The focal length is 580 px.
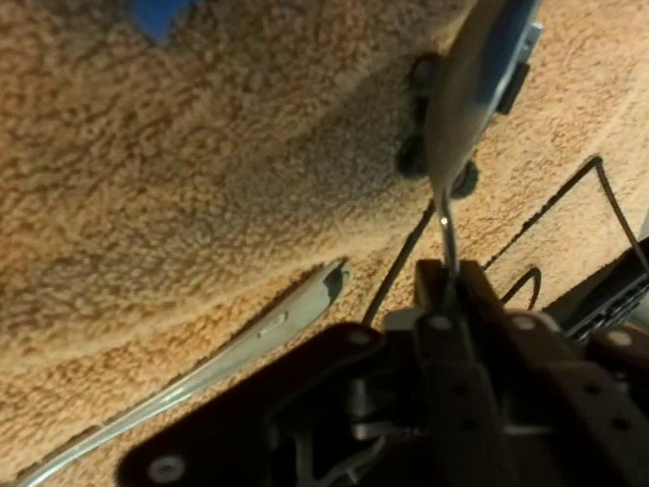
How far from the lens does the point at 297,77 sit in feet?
0.459

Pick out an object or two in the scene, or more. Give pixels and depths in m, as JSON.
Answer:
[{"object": "silver spoon", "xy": [480, 67], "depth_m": 0.143}, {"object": "dark toy car", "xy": [412, 155], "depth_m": 0.184}]

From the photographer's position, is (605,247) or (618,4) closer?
(618,4)

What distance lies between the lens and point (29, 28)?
9.9 cm

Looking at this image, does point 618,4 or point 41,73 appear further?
point 618,4

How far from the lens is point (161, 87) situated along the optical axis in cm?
11.9

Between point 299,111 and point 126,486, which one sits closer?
point 126,486

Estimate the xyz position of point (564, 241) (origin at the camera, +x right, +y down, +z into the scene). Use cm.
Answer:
(14.0, -0.1, 33.6)

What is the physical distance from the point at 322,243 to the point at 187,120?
0.224ft

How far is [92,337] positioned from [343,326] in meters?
0.062

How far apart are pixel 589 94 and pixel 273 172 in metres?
0.168

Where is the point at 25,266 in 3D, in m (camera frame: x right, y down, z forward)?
(-0.061, 0.005, 0.121)

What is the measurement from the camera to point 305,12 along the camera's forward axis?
5.14 inches

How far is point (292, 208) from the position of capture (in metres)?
0.163

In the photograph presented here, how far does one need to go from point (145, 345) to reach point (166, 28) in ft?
0.279

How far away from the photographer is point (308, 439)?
104mm

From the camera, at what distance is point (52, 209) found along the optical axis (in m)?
0.118

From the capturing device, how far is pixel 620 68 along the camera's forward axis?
10.04 inches
